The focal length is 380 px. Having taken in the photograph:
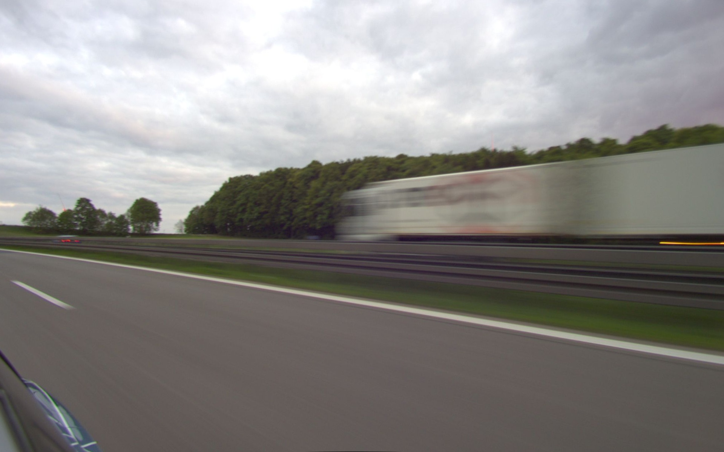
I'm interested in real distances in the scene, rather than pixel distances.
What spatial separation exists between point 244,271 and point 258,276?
2606mm

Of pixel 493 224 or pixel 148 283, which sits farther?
pixel 493 224

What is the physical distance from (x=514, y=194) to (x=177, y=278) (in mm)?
12401

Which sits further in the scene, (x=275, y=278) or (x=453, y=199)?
(x=453, y=199)

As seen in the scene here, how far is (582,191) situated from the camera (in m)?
13.1

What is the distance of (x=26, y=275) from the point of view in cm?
1341

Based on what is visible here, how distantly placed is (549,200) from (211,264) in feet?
42.4

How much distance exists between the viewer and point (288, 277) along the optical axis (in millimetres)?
10989

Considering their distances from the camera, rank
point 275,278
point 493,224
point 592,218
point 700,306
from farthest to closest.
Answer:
point 493,224
point 592,218
point 275,278
point 700,306

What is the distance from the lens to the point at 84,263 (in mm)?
18322

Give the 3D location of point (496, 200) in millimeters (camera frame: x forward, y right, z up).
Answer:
(15075, 5597, 950)

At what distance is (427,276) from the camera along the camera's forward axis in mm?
7518

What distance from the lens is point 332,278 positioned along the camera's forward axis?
1062cm

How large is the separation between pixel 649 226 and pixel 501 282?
9802 millimetres

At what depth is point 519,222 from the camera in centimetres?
1452

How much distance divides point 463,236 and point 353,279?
28.3ft

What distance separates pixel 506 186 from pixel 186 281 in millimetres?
11962

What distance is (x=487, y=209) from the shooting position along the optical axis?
1533 centimetres

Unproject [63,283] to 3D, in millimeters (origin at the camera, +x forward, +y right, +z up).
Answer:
(11003, -8566, -1675)

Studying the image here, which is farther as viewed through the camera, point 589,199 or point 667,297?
point 589,199

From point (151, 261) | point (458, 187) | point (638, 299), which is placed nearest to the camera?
point (638, 299)

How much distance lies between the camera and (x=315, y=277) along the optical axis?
1056cm

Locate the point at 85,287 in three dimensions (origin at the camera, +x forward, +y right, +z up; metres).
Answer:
(10.26, -7.40, -1.65)
